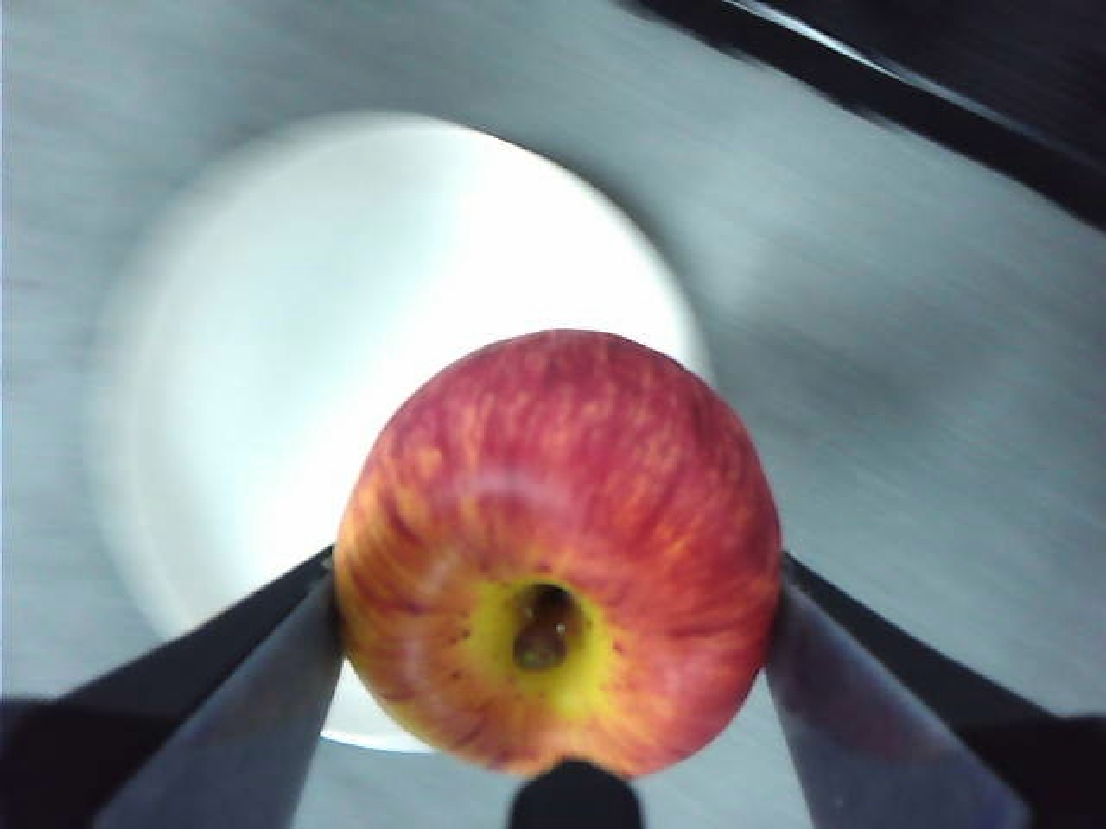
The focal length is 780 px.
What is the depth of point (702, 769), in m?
0.25
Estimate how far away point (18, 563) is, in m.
0.29
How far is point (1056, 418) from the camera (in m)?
0.24
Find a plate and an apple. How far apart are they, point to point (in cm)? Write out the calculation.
Plate: pixel (358, 249), depth ≈ 28.1 cm
Apple: pixel (559, 544), depth ≈ 10.0 cm
Offset in the image plane ≈ 10.6 cm
Depth offset = 28.1 − 10.0 = 18.1 cm
Straight-line distance = √(offset in the image plane² + depth offset²) = √(10.6² + 18.1²) = 21.0 cm
